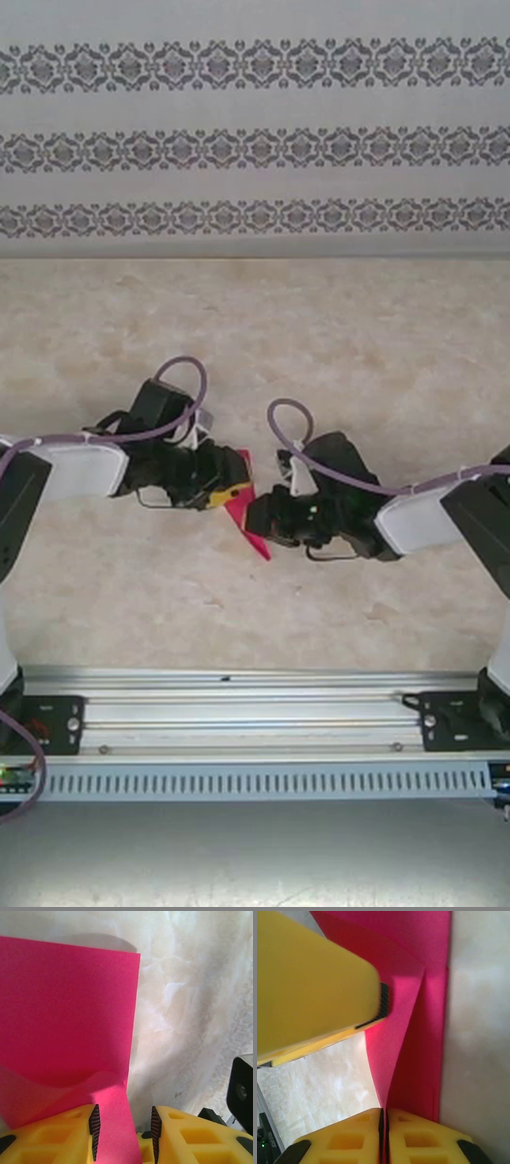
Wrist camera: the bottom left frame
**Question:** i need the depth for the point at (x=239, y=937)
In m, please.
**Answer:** 0.168 m

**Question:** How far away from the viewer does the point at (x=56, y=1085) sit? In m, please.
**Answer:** 0.075 m

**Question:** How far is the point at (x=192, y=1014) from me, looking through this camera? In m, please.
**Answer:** 0.151 m

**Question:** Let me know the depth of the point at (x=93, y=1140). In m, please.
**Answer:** 0.081 m

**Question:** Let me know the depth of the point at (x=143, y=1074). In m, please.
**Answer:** 0.126 m

